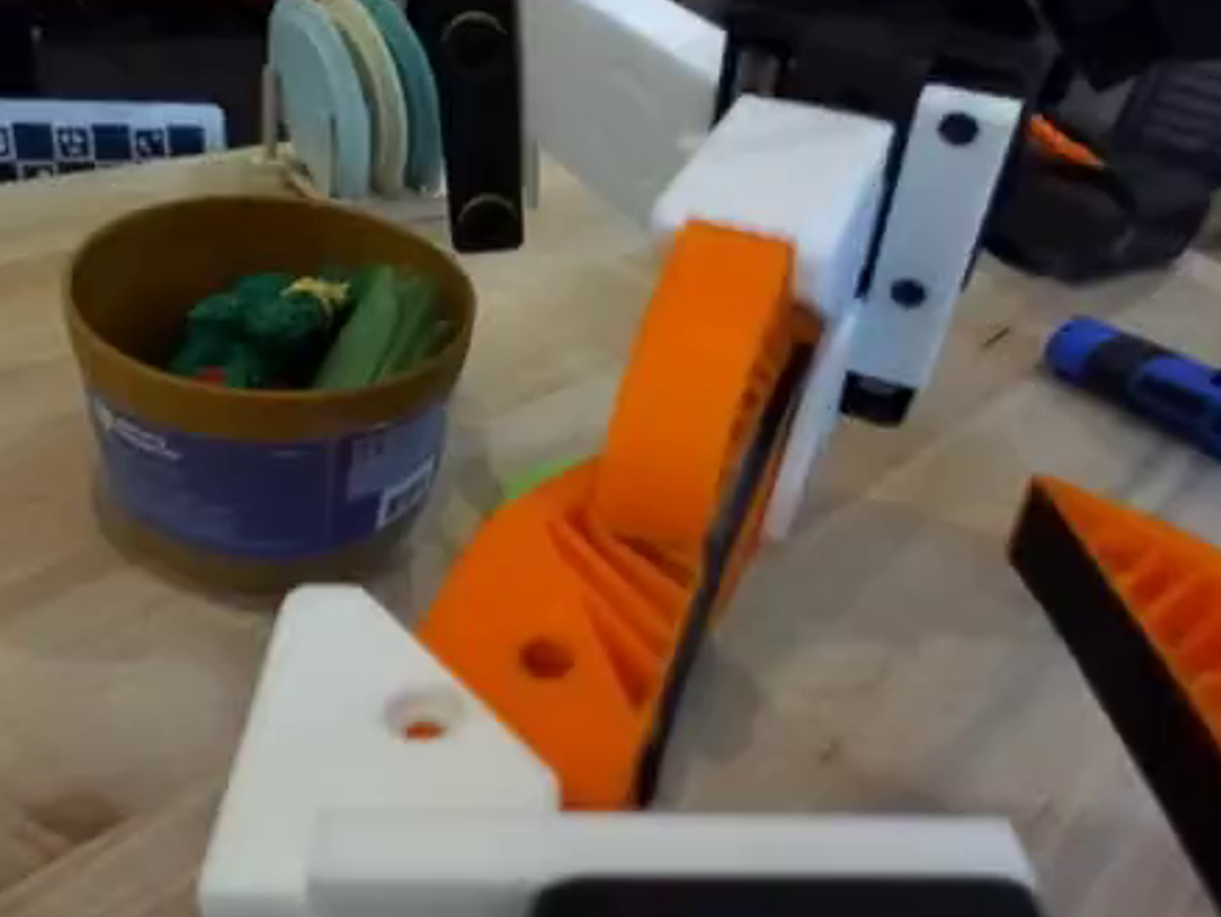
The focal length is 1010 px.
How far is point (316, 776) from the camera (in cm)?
15.0
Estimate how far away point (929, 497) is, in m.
0.493
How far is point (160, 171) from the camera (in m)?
0.617
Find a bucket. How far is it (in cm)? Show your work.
Position in the image: (263, 483)
Edges: (87, 393), (447, 393)
Size in the image = 447 - 87 = 360 px
Actual size: about 11.0 cm
Distance from the camera = focal length * actual size / size in the image = 1010 * 11.0 / 360 = 30.9 cm
